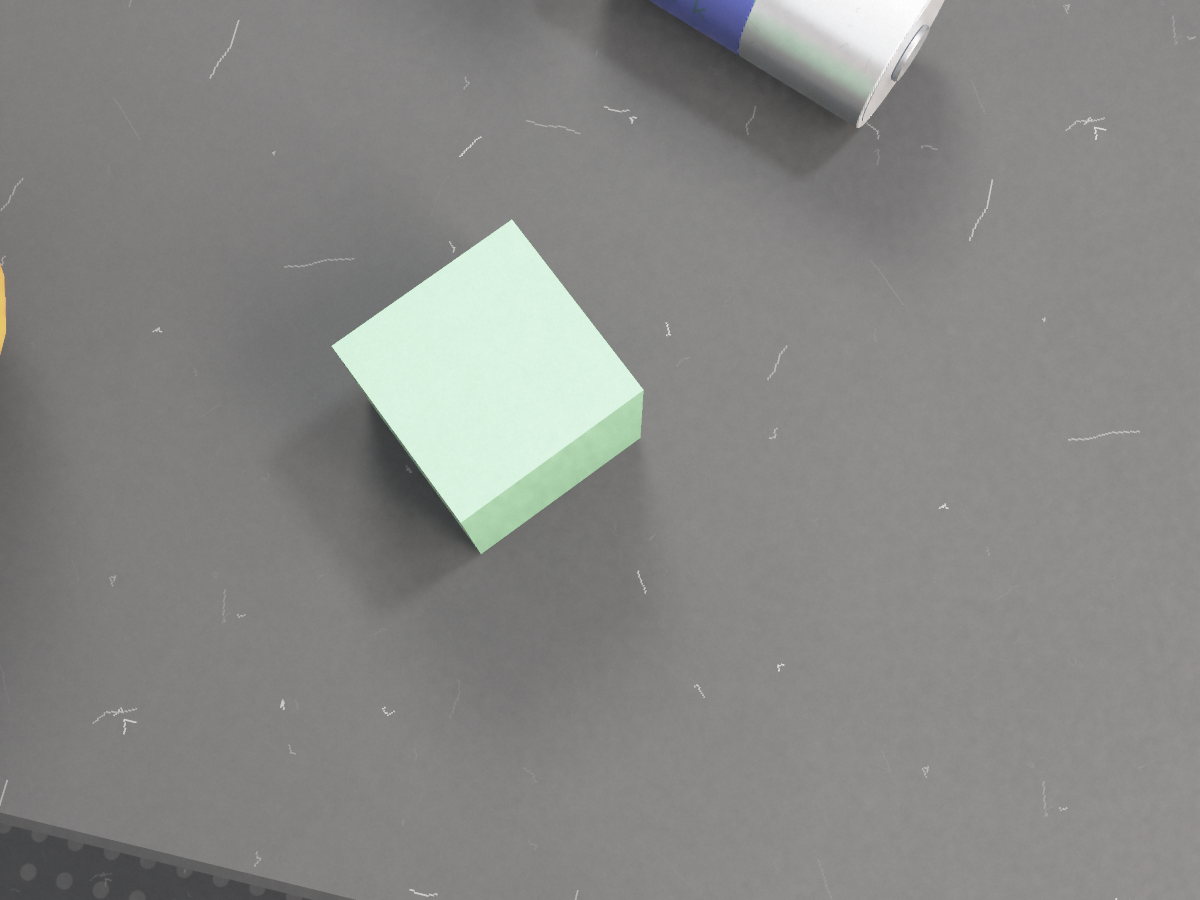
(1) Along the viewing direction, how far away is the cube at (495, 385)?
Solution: 24.8 cm
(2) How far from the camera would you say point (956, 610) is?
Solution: 27.7 cm
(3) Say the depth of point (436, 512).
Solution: 28.2 cm
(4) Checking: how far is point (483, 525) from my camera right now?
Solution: 25.8 cm
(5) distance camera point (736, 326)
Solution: 28.8 cm
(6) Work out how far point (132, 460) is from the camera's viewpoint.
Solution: 28.4 cm
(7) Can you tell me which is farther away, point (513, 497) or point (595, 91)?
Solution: Point (595, 91)
